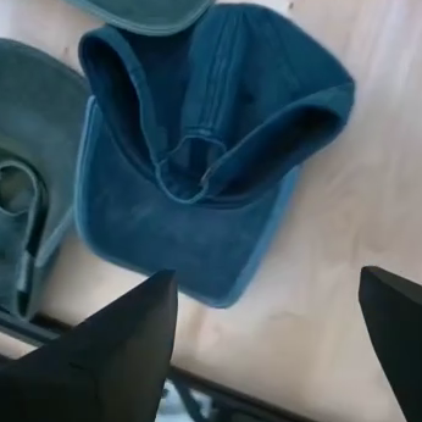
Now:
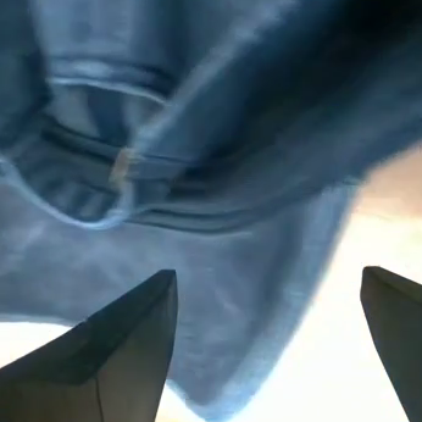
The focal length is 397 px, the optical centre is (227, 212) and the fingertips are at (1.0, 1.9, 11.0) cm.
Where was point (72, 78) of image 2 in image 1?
[195, 135]
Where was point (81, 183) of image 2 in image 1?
[180, 184]
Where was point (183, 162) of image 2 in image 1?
[230, 177]
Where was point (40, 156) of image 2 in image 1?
[166, 170]
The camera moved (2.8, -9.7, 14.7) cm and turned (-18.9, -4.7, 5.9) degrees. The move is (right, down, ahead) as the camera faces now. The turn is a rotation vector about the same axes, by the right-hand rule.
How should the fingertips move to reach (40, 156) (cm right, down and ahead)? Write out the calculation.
Match in image 1: (166, 170)
Lens distortion: small
Corrected for the turn = (166, 170) rotated by (18.9, 4.7, -5.9) degrees = (184, 34)
Shift in x = 184 − 40 = 144 px
Pixels from centre = 184 − 227 = -43 px
Depth = (focal length × move right − pixels from centre × move ahead) ÷ shift = (397 × 2.8 − (-43) × 14.7) ÷ 144 = (1111.6 − (-632.1)) ÷ 144 = 1743.7 ÷ 144 = 12.1 cm
Right of the camera = (x − centre x) × depth ÷ focal length = (40 − 227) × 12.1 ÷ 397 = -5.7 cm
Down from the camera = (y − centre y) × depth ÷ focal length = (156 − 212) × 12.1 ÷ 397 = -1.7 cm
Offset = (right, down, depth) − fingertips = (-5.7, -1.7, 12.1) − (1.0, 1.9, 11.0) = (-6.7, -3.6, 1.1) cm
If I closed now, would that point be between the fingertips? no
